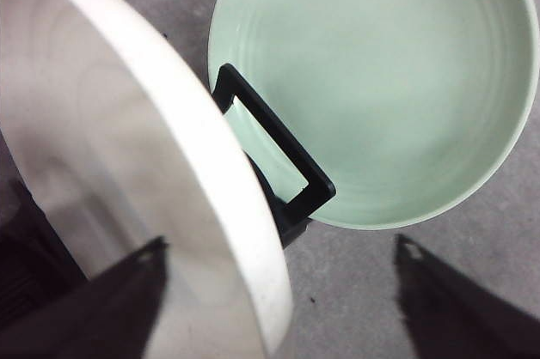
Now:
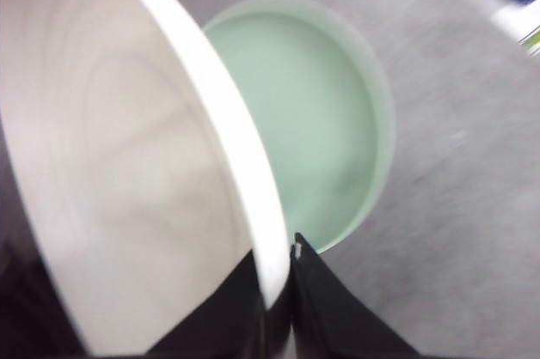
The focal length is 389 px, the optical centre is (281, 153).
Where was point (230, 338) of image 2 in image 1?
on the gripper
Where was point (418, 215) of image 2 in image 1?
[507, 184]
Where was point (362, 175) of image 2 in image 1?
[480, 131]
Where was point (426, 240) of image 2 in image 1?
[515, 216]
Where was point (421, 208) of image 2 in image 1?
[511, 176]
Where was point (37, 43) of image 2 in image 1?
out of view
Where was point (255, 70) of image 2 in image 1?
out of view
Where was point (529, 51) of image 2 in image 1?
out of view
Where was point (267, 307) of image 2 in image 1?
on the gripper
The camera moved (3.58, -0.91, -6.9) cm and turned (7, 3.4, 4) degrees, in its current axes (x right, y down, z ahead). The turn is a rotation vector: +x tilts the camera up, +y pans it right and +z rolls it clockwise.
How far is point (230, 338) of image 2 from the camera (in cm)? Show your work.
Match in image 1: it moves with the camera, so can't triangulate
Depth by eye ~ 7.2 cm
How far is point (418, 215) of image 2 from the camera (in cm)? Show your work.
Match in image 1: (507, 184)
Lens distortion: small
With the camera's turn undone = (507, 184) rotated by (-7, -3.4, -4) degrees = (483, 216)
Parallax in x = 483 - 418 = 65 px
Pixels from centre = 483 - 281 = 202 px
Depth = (focal length * move right - pixels from centre * move ahead) / parallax = (389 * 3.58 - 202 * (-6.9)) / 65 = (1392.62 - (-1393.8)) / 65 = 2786.42 / 65 = 42.9 cm
